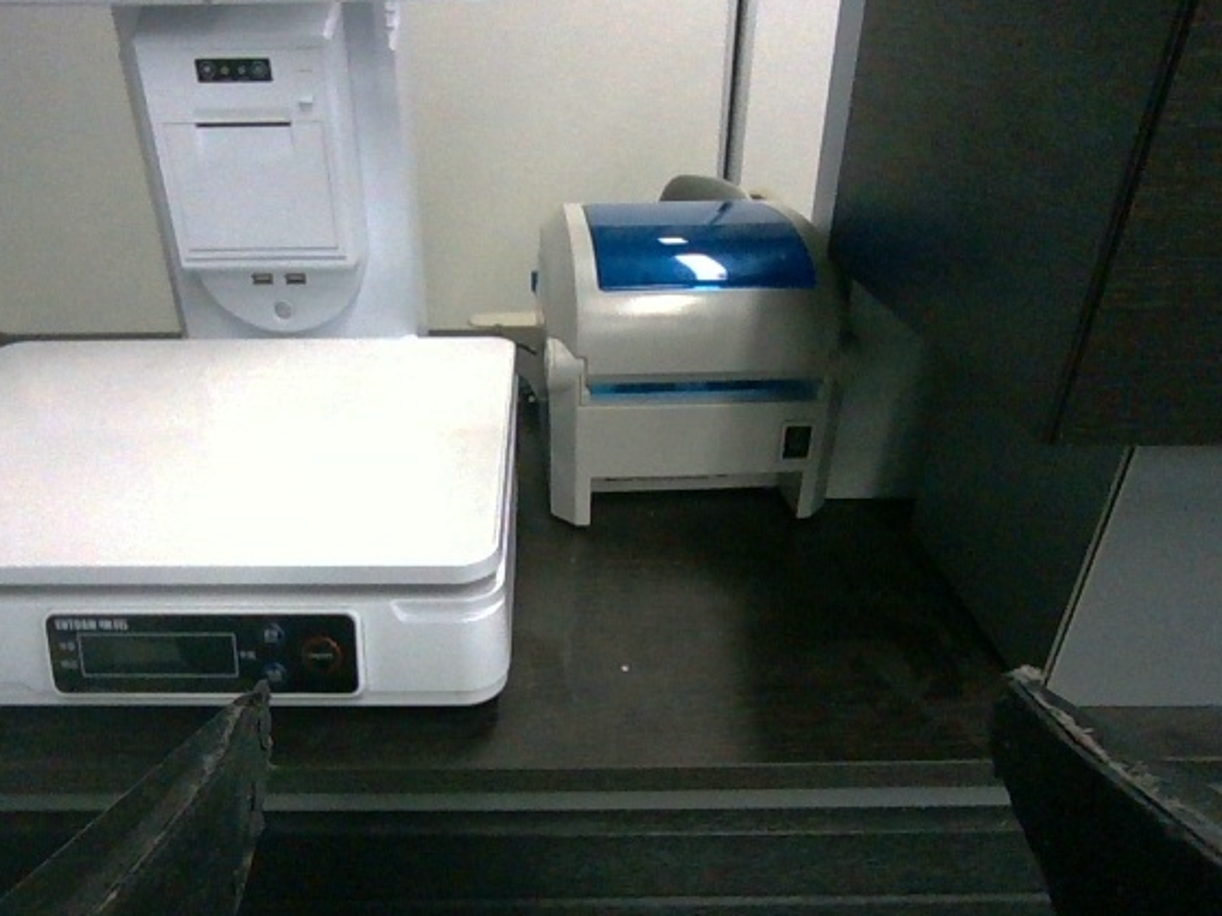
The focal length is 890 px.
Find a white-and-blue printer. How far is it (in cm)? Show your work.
Position in the image: (696, 357)
Edges: (539, 354), (841, 342)
Apparent size = √((841 - 539)² + (354 - 342)²) = 302 px
True size ≈ 17.3 cm
Distance = focal length × true size / apparent size = 890 × 17.3 / 302 = 51.0 cm
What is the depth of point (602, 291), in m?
0.494
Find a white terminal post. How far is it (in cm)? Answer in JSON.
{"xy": [267, 162], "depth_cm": 57.8}
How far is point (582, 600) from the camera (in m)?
0.496
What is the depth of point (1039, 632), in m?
0.408
